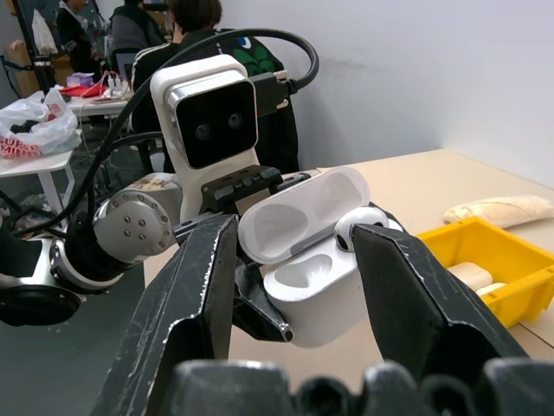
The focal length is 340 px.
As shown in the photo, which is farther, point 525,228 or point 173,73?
point 525,228

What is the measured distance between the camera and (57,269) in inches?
10.91

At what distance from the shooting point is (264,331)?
4.75 inches

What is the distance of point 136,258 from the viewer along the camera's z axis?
0.29 m

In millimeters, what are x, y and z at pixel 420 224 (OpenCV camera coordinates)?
(238, 29, 547)

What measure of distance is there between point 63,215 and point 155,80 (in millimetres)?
178

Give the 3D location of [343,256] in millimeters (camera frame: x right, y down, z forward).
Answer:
(25, 18, 121)

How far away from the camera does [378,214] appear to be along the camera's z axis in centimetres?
11.6

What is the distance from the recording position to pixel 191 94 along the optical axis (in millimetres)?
154

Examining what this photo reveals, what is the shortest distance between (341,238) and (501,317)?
30.1cm

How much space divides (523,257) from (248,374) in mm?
449

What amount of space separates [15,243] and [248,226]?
0.779ft

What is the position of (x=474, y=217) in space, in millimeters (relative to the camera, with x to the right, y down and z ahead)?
(256, 13, 428)

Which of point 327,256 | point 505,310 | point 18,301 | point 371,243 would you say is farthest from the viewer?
point 505,310

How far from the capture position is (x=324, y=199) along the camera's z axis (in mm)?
146

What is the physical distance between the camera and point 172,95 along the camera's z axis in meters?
0.16

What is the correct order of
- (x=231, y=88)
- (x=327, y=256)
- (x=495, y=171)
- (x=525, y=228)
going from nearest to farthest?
(x=327, y=256)
(x=231, y=88)
(x=525, y=228)
(x=495, y=171)

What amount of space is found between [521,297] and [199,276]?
0.37 meters

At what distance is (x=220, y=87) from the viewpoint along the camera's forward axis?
15.7cm

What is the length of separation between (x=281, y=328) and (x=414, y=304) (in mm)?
59

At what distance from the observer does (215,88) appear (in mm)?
157

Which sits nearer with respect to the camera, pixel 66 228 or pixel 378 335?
pixel 378 335

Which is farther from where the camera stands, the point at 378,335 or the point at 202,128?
the point at 202,128
